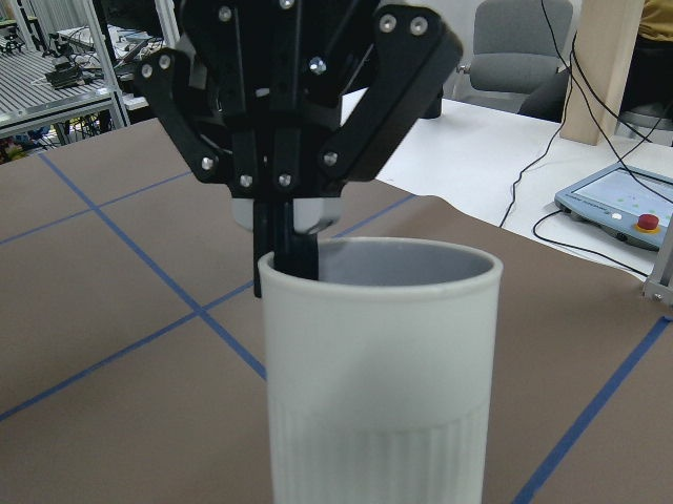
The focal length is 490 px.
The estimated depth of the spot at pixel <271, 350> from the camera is 190 mm.
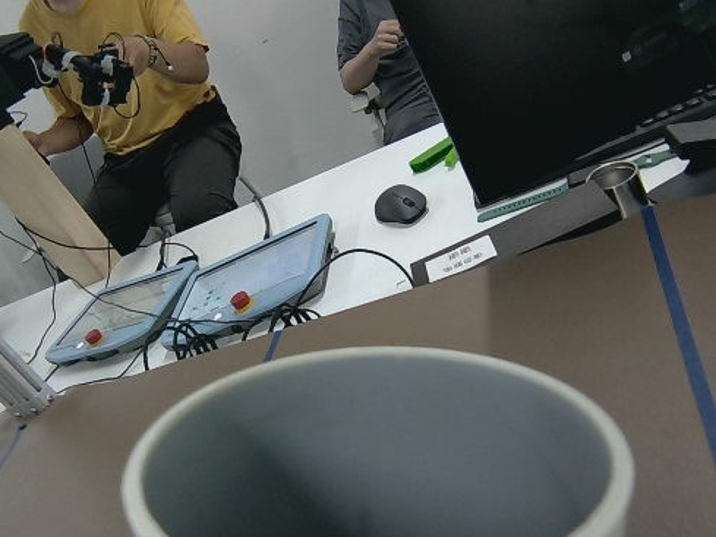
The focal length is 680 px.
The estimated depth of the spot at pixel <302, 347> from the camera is 721 mm.
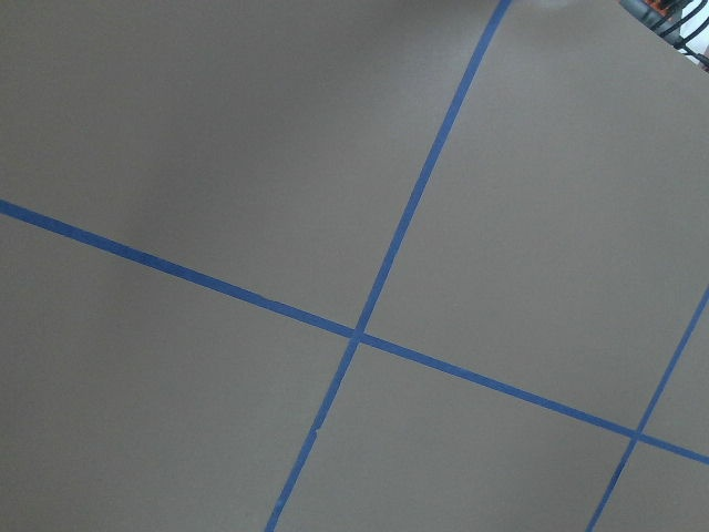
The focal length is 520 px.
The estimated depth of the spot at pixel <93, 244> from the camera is 419 mm.
